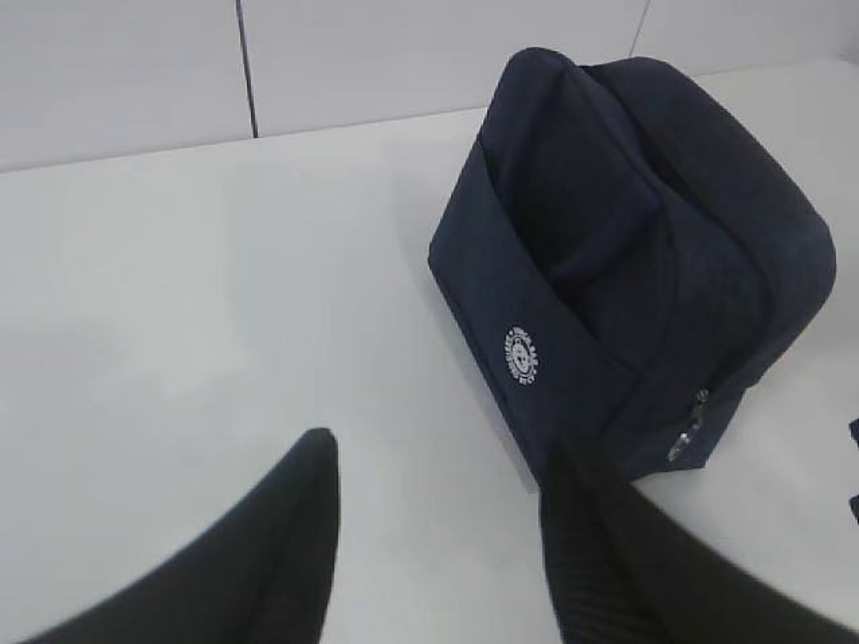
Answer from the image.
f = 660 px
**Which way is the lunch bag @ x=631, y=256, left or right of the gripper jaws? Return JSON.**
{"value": "right"}

